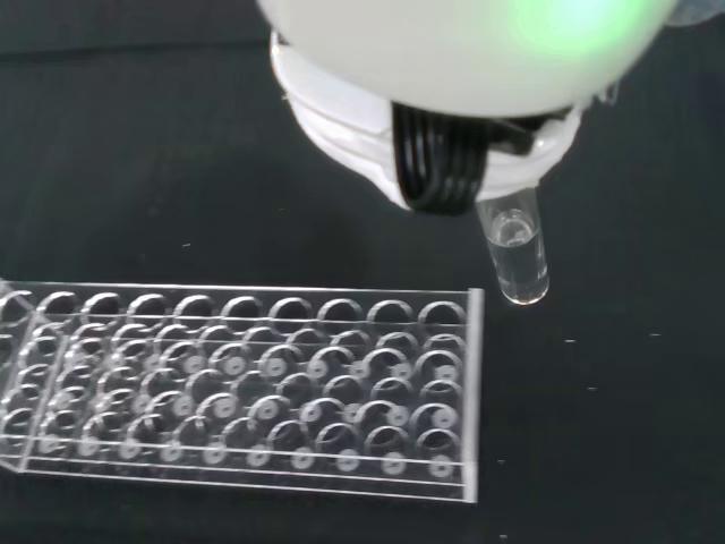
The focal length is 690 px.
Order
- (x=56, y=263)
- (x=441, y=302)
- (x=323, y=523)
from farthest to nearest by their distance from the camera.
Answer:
(x=56, y=263), (x=441, y=302), (x=323, y=523)

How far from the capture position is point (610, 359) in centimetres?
37.2

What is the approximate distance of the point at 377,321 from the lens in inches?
15.69

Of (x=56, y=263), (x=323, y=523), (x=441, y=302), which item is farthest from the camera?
(x=56, y=263)

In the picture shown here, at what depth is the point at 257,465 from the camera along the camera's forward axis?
365 millimetres

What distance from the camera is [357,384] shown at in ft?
1.248

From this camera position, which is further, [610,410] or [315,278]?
[315,278]

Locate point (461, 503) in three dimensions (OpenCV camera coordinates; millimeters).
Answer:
(47, 114, 344)

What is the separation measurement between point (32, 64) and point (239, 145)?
0.668 ft

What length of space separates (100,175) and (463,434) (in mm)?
306

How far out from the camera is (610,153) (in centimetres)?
43.8

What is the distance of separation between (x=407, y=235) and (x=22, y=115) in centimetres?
31.4

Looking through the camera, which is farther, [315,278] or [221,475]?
[315,278]

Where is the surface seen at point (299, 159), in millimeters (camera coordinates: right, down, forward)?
(-45, -77, 468)

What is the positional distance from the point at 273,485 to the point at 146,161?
248mm

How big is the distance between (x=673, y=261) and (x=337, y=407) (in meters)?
0.207

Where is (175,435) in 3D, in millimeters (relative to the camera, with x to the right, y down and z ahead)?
(-104, 89, 379)

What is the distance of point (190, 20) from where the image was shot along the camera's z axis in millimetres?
552

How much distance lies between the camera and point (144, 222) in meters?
0.457

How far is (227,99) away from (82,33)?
0.154 m

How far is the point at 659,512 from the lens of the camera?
13.03 inches

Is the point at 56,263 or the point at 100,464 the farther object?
the point at 56,263

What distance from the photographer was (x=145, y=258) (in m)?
0.443
